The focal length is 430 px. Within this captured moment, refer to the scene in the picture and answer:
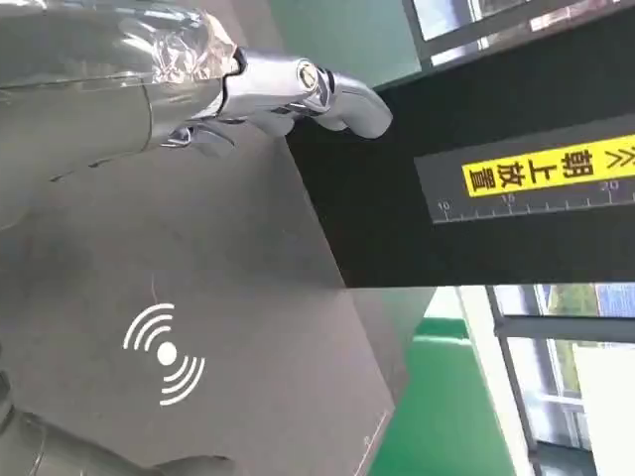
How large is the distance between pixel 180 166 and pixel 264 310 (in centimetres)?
10.2

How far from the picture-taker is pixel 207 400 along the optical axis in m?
0.220

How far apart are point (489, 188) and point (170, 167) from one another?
0.168 m

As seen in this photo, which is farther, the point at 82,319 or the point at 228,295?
the point at 228,295

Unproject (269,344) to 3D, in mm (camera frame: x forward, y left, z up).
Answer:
(263, 30, -66)

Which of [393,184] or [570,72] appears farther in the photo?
[393,184]

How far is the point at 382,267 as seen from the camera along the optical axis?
0.987 feet

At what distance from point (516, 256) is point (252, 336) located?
0.516 feet

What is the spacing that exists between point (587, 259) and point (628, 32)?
0.106 meters

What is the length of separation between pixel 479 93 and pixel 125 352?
0.682 feet

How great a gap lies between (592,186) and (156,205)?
207 millimetres

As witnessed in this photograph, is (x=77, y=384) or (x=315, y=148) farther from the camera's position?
(x=315, y=148)

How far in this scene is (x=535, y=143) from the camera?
0.696 feet

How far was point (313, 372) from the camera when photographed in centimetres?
29.6

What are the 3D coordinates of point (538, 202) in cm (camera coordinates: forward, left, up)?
(22.5, -11.2, 1.8)

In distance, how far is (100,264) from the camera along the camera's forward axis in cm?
17.5

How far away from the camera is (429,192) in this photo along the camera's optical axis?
0.836 feet

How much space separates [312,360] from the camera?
296mm

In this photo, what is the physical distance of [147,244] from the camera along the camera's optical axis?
19.6cm

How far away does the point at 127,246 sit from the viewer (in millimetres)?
187

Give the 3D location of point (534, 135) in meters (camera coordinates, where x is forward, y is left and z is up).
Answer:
(0.210, -0.103, 0.049)
